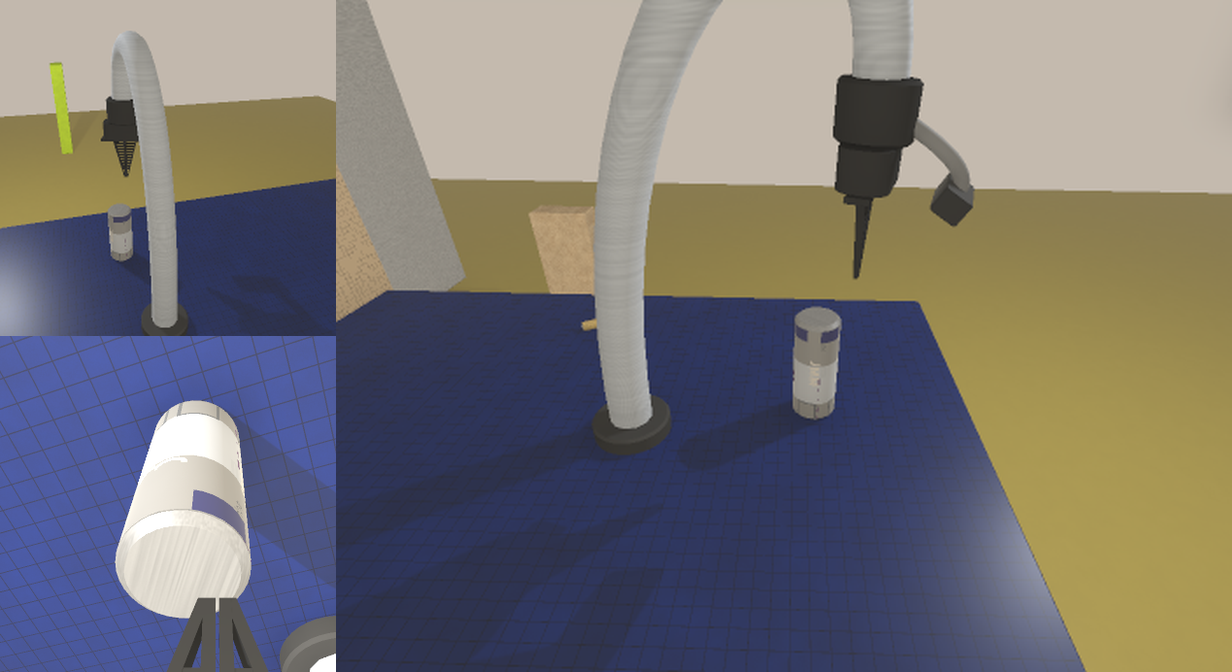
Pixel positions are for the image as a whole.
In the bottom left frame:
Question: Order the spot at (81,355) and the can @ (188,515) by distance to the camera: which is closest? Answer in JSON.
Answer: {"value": "can @ (188,515)"}

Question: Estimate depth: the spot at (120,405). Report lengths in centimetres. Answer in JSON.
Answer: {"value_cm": 28.7}

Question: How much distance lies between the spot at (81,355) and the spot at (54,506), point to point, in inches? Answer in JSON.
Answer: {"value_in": 4.2}

